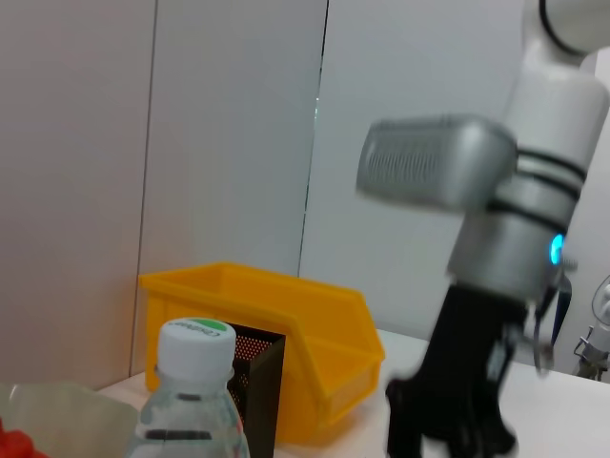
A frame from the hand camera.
Q: am i right that the spot at x=121, y=383 is further from camera than the spot at x=71, y=100
A. No B. Yes
A: B. Yes
Q: In this photo, does the spot at x=69, y=76 lie less than 64 centimetres from the point the shot was taken from?
A. Yes B. No
A: A. Yes
Q: Estimate how far from the lens the spot at x=297, y=91 is.
A. 24.4 centimetres B. 89.5 centimetres C. 12.7 centimetres D. 46.7 centimetres
A: B. 89.5 centimetres
Q: How much distance separates the camera from the spot at x=166, y=195?
A. 63.7 centimetres B. 29.2 centimetres C. 6.1 centimetres D. 13.4 centimetres
A: A. 63.7 centimetres
